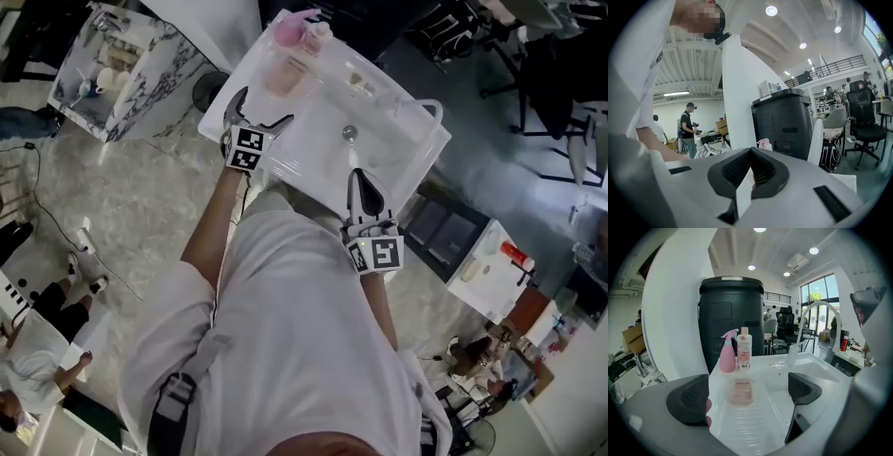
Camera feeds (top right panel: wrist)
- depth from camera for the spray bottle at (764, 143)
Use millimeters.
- 431 millimeters
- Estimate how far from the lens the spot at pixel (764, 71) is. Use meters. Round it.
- 2.26 meters
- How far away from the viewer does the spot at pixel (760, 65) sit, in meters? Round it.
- 2.21 meters
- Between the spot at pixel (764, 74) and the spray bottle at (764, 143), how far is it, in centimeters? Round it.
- 252 centimeters
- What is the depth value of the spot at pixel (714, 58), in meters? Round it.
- 1.38 meters
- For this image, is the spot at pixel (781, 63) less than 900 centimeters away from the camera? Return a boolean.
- true
